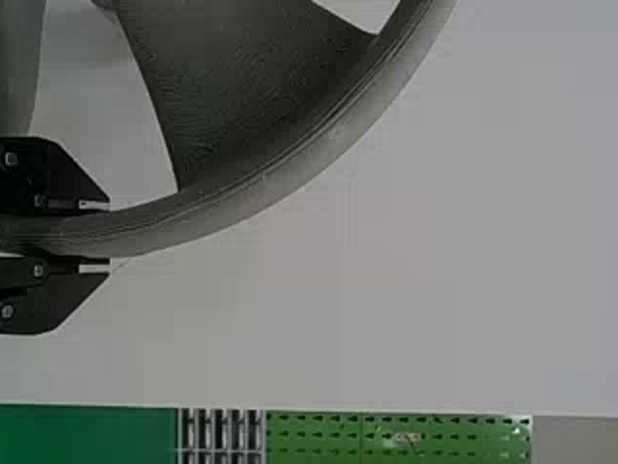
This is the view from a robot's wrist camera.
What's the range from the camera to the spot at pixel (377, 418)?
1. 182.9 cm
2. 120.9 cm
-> 2
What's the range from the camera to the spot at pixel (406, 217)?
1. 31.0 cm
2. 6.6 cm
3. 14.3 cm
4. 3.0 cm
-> 1
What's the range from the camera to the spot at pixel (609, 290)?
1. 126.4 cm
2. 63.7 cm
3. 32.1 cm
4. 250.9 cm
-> 3
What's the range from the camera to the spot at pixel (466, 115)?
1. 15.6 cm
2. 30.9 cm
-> 2
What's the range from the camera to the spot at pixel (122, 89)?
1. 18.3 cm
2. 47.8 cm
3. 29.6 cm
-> 3
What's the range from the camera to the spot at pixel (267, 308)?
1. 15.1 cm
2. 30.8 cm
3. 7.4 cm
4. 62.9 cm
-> 2
